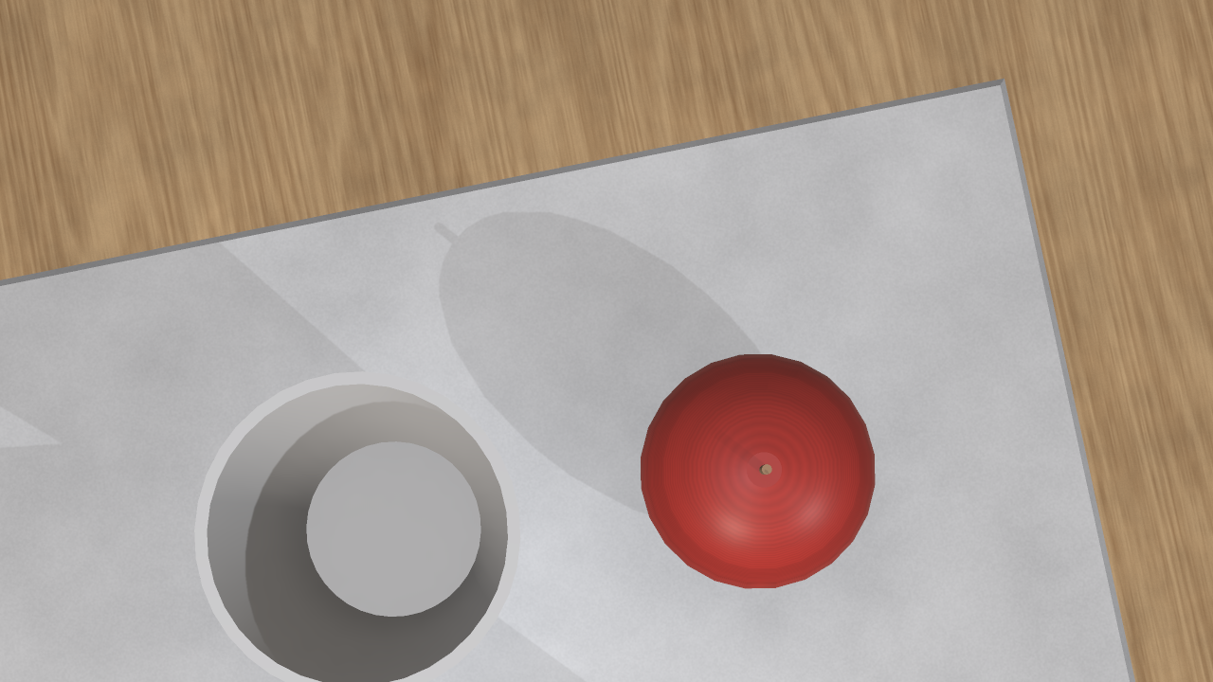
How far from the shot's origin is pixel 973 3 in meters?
1.47

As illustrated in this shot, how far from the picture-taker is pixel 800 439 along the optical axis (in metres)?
0.57

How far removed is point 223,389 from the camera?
0.62m

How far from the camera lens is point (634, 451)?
2.046 feet

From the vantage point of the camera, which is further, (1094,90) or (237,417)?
(1094,90)

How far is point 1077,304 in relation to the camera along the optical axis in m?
1.45

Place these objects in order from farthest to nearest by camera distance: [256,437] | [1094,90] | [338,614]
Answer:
[1094,90] → [338,614] → [256,437]

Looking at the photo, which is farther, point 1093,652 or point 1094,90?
point 1094,90

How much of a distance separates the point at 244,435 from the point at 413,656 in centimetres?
7.1

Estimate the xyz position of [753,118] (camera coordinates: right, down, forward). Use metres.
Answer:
(0.097, -0.146, 1.463)

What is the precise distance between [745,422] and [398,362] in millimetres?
111

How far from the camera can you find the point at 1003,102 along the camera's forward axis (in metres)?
0.63

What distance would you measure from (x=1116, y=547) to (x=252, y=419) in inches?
39.59

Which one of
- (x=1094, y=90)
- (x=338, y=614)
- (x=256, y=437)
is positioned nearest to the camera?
(x=256, y=437)

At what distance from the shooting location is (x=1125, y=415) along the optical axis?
1.45 metres

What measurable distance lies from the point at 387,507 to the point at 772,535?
0.377 feet

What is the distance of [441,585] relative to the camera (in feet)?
2.02

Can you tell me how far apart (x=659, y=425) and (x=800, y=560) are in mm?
51

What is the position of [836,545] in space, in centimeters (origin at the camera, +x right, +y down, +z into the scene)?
(6.0, 5.3, 57.9)

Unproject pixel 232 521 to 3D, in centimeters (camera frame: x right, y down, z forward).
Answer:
(-9.2, 4.5, 55.1)

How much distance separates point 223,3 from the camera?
146.9cm

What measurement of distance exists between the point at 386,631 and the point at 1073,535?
0.630 feet
